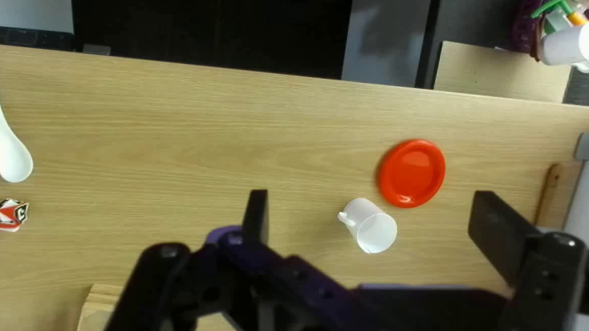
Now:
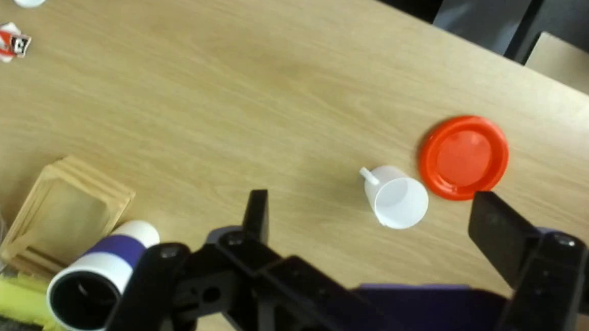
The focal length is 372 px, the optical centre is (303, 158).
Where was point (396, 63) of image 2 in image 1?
[340, 120]
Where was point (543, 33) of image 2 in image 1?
[444, 42]
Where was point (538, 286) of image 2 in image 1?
on the gripper
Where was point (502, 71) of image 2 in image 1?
[422, 99]
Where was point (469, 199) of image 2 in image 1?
[426, 202]
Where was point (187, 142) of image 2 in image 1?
[190, 237]
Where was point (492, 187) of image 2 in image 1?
[440, 187]
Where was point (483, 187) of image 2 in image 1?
[432, 189]
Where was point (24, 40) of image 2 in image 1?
[23, 207]
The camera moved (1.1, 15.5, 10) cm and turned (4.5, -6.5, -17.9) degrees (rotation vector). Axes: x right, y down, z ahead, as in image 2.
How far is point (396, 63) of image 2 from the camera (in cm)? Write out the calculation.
In image 1: (340, 120)
Lens distortion: small
With the camera's turn undone = (340, 120) rotated by (-4.5, 6.5, 17.9) degrees = (388, 168)
Parallax in y = 168 − 63 = 105 px
Pixels from centre = 168 − 158 = 10 px
Depth = (focal length × move down − pixels from centre × move ahead) / parallax = (372 × 15.5 − 10 × 10) / 105 = (5766 − 100) / 105 = 5666 / 105 = 54.0 cm
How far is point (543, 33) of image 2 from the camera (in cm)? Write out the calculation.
In image 1: (444, 42)
Lens distortion: small
With the camera's turn undone = (444, 42) rotated by (-4.5, 6.5, 17.9) degrees = (517, 124)
Parallax in y = 124 − 33 = 91 px
Pixels from centre = 124 − 158 = -34 px
Depth = (focal length × move down − pixels from centre × move ahead) / parallax = (372 × 15.5 − (-34) × 10) / 91 = (5766 − (-340)) / 91 = 6106 / 91 = 67.1 cm
